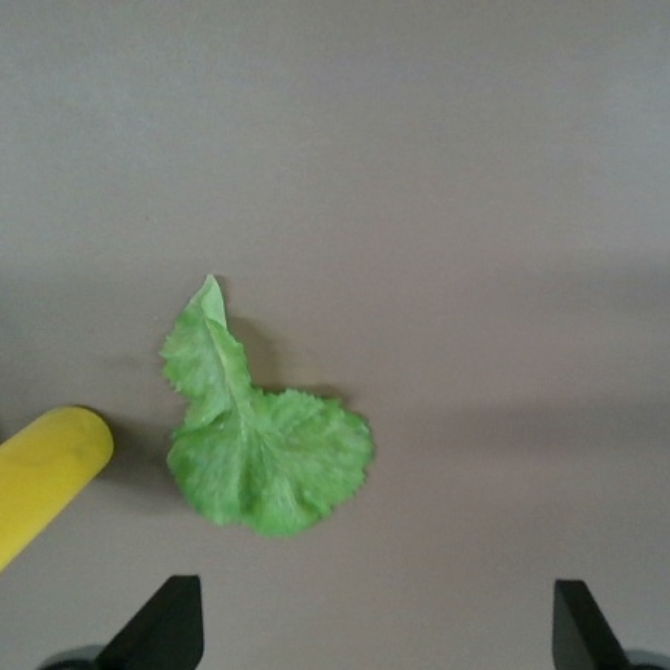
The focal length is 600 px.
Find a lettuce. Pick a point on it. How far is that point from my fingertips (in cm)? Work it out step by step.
Where the fingertips would meet: pixel (383, 593), depth ≈ 16.4 cm
Lettuce: pixel (265, 461), depth ≈ 37.6 cm
Ahead = object depth − fingertip depth = 37.6 − 16.4 = 21.2 cm
Right of the fingertips ≈ -8.7 cm
Down from the fingertips ≈ -0.5 cm
Distance = √(ahead² + right² + down²) = √(21.2² + (-8.7)² + (-0.5)²) = 22.9 cm
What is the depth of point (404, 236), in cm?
35.5
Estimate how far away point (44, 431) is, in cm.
33.5
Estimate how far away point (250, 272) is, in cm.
35.7
